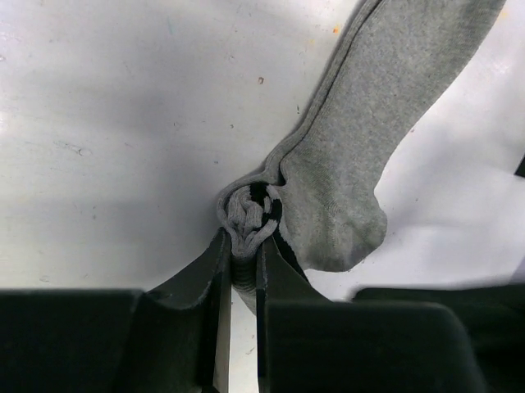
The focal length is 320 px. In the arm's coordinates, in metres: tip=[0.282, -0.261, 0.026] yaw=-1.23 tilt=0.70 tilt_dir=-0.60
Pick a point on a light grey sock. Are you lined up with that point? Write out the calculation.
Light grey sock: at (404, 49)
Going straight down, the gripper lands at: (231, 220)
Error right in the image ≈ 0.102 m
Error up in the image ≈ 0.077 m
Image right, in the arm's axes = (cos(yaw), sin(yaw)) = (cos(-1.23), sin(-1.23)) = (0.334, -0.942)
Image up, in the arm's axes = (-sin(yaw), cos(yaw)) = (0.942, 0.334)
Move = error right × image right + error up × image up = 0.102 × (0.334, -0.942) + 0.077 × (0.942, 0.334) = (0.107, -0.070) m
New position = tip + move = (0.282, -0.261) + (0.107, -0.070) = (0.389, -0.331) m
Distance to move = √(0.107² + (-0.070)²) = 0.128 m
Lined up (within 0.02 m)? 0.128 ≥ 0.02, so no
